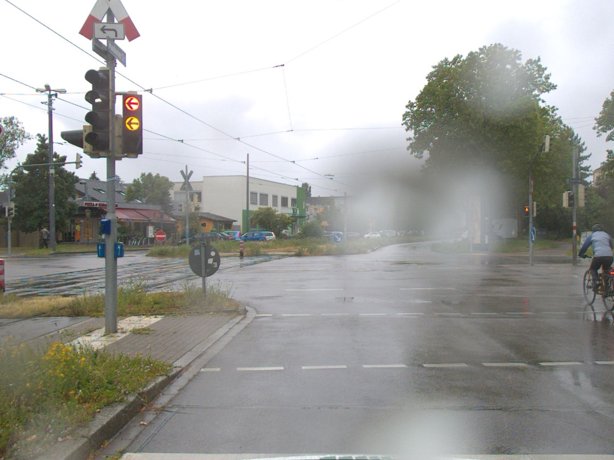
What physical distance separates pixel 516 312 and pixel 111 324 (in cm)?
705

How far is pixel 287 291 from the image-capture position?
1492 centimetres

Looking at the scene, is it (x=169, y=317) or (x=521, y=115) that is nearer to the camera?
(x=169, y=317)

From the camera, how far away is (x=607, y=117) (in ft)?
132

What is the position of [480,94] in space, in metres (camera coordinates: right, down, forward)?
(14.00, -10.40, 49.29)

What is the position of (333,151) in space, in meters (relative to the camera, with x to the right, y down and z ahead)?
(1.55, -4.32, 35.80)

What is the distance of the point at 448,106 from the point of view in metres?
50.9

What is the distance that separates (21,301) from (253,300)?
4620mm

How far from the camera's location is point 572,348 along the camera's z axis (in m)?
7.90

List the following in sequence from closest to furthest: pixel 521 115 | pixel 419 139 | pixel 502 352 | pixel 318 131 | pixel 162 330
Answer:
pixel 502 352 < pixel 162 330 < pixel 318 131 < pixel 521 115 < pixel 419 139

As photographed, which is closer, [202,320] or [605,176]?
[202,320]

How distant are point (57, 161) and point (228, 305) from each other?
148 ft

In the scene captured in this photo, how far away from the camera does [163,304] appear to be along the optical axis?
36.4ft

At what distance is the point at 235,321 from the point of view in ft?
34.1

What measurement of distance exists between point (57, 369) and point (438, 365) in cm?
394

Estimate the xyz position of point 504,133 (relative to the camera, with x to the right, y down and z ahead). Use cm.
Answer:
(1618, -757, 5008)

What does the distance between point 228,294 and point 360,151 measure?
24553 mm

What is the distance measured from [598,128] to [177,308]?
37.7 m

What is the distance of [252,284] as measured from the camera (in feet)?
55.0

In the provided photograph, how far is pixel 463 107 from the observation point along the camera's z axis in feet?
182

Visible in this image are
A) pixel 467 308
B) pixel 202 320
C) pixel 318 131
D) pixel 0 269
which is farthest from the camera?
pixel 318 131

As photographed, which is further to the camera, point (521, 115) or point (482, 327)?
point (521, 115)

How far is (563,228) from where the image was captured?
78.3 m
